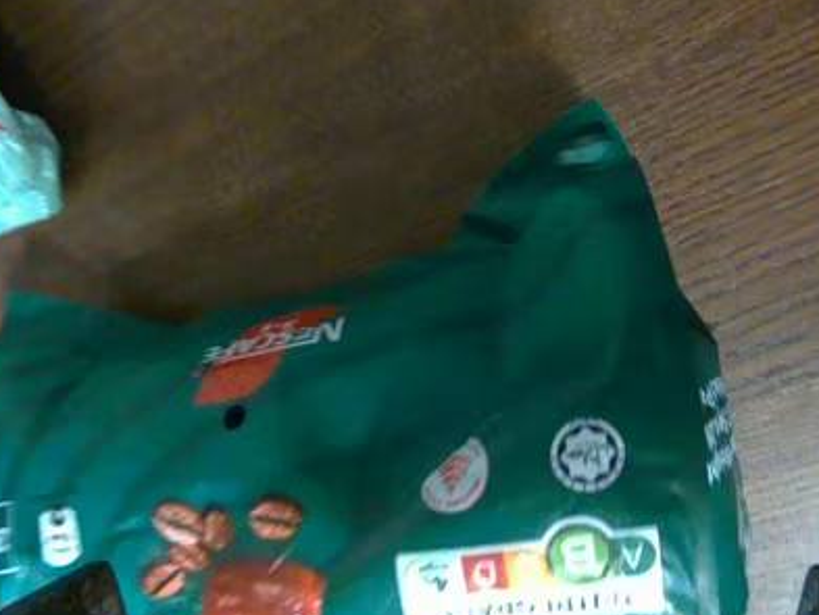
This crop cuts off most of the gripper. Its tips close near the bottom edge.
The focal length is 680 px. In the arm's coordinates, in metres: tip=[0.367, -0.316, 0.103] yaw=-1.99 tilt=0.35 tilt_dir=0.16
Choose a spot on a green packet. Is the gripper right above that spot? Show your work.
Green packet: pixel (388, 474)
Going straight down, the gripper lands at: (491, 528)
Error right in the picture: about -0.022 m
Error up in the picture: about 0.005 m
Picture right, in the arm's axes = (cos(yaw), sin(yaw)) = (cos(-1.99), sin(-1.99)) = (-0.407, -0.913)
Picture up, in the arm's axes = (-sin(yaw), cos(yaw)) = (0.913, -0.407)
Move = error right * picture right + error up * picture up = -0.022 * (-0.407, -0.913) + 0.005 * (0.913, -0.407) = (0.014, 0.018) m
Goal = tip + move = (0.367, -0.316) + (0.014, 0.018) = (0.381, -0.298) m
Distance to move = sqrt(0.014^2 + 0.018^2) = 0.023 m
Lined up (within 0.02 m)? 0.023 >= 0.02, so no
